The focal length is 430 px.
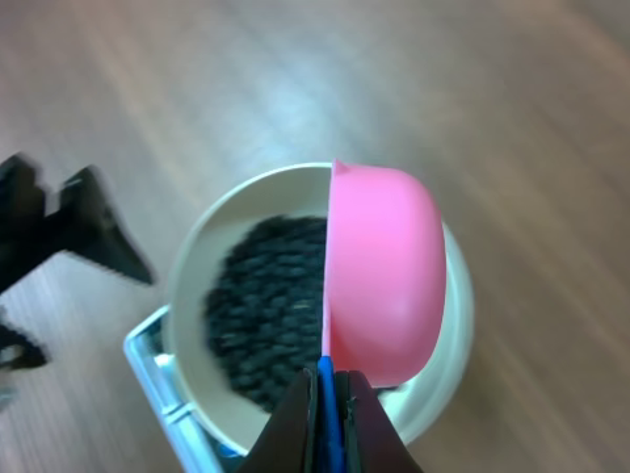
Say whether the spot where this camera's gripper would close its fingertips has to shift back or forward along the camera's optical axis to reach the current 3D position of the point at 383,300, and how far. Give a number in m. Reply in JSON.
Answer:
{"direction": "forward", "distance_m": 0.024}

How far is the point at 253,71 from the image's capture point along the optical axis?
16.01 inches

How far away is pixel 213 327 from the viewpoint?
10.81 inches

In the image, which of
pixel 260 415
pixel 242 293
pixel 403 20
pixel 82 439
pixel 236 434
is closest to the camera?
pixel 236 434

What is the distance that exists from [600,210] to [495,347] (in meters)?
0.133

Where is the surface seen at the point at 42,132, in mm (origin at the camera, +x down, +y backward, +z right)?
(-105, -434, -272)

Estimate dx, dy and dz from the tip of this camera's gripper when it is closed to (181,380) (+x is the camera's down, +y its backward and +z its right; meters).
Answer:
(0.044, -0.141, -0.076)

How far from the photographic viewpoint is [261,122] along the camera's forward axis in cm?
39.0

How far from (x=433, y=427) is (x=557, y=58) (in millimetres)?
318

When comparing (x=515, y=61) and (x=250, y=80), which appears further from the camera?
(x=250, y=80)

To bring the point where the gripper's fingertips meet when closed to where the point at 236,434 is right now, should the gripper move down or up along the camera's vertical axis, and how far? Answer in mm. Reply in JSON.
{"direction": "down", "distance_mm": 71}

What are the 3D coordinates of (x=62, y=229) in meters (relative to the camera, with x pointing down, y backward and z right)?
(-0.004, -0.216, -0.126)

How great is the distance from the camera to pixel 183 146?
1.308 ft

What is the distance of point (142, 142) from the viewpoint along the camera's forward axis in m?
0.408

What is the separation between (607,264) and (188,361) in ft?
0.981

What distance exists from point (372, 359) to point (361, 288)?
0.067 ft

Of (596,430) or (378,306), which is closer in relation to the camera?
(378,306)

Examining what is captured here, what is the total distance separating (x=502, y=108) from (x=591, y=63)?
3.32 inches

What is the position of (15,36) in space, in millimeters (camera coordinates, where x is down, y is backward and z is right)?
(-220, -477, -329)

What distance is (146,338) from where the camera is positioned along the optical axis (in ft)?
1.111

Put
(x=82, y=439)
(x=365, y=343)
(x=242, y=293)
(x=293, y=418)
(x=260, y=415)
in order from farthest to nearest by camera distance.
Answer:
(x=82, y=439) → (x=242, y=293) → (x=260, y=415) → (x=365, y=343) → (x=293, y=418)

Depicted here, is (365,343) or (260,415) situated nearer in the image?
(365,343)

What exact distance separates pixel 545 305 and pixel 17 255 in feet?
1.080

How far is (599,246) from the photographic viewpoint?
30.9 centimetres

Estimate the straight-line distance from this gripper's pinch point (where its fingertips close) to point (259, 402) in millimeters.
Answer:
188

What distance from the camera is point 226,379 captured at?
0.876 ft

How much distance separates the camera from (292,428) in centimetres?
6.6
